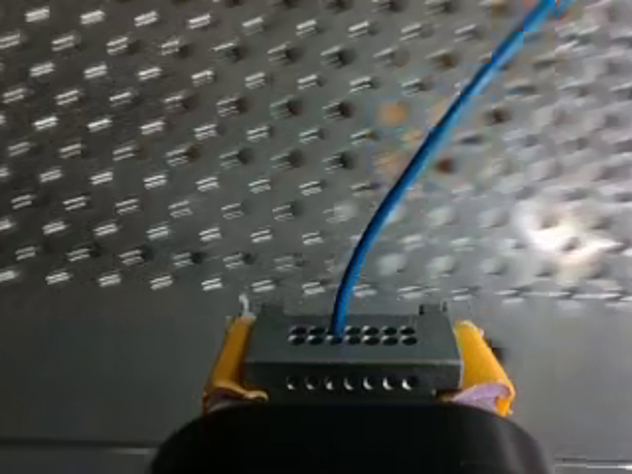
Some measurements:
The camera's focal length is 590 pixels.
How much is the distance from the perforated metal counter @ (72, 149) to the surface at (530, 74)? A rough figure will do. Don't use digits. Seven inches
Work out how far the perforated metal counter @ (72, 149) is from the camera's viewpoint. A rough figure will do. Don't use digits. Nine inches
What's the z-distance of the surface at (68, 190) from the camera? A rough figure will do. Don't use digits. Nine inches
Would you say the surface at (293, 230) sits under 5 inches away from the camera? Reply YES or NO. NO
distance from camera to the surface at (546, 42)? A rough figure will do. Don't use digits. Nine inches
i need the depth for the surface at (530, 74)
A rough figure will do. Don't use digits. Nine inches
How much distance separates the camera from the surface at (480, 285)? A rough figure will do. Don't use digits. Nine inches
